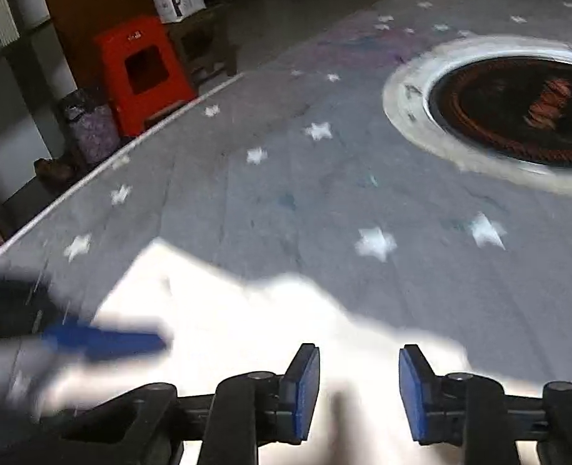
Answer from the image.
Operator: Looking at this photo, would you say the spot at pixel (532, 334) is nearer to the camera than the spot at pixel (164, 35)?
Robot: Yes.
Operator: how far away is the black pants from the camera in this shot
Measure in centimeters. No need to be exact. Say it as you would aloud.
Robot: Not found.
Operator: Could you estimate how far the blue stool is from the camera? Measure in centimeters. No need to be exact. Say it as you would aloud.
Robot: No blue stool visible.
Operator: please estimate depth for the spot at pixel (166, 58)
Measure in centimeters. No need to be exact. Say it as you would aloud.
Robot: One hundred eighty-seven centimetres.
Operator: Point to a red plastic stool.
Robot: (141, 72)
